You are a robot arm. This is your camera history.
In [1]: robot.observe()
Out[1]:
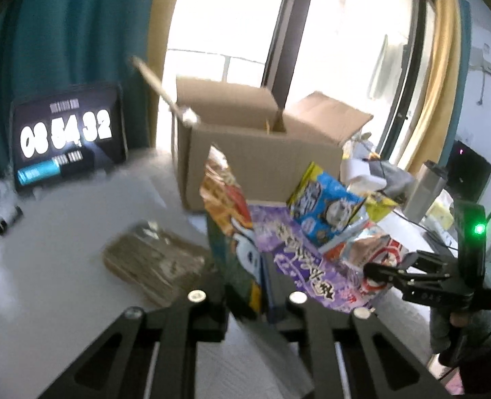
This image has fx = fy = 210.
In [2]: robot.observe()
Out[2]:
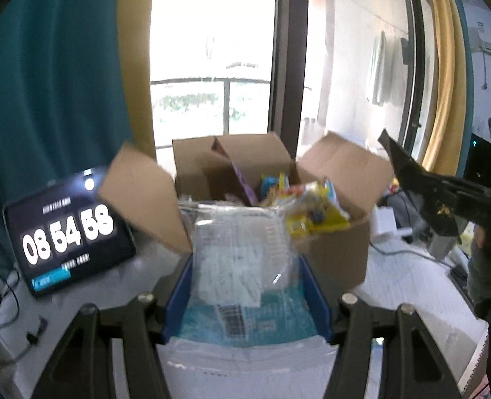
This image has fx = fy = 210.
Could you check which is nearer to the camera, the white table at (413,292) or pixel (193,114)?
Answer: white table at (413,292)
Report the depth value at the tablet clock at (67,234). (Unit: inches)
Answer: 10.0
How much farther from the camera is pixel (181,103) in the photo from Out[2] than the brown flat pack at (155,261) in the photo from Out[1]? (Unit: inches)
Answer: 57.7
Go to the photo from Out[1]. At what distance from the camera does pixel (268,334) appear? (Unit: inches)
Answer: 6.8
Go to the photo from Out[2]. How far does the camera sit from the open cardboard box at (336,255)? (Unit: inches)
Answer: 10.4
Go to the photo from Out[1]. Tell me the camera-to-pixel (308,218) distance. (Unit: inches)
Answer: 11.5
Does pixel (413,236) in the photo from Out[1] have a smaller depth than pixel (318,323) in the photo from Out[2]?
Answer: no
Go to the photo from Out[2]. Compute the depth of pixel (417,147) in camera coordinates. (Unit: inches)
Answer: 31.9
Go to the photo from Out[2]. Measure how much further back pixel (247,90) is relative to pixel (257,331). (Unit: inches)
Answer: 69.3
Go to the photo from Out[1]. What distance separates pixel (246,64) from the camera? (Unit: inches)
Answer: 69.2
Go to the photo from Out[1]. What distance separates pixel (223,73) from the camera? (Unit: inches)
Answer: 68.2
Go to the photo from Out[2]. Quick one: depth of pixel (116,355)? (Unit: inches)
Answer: 7.1
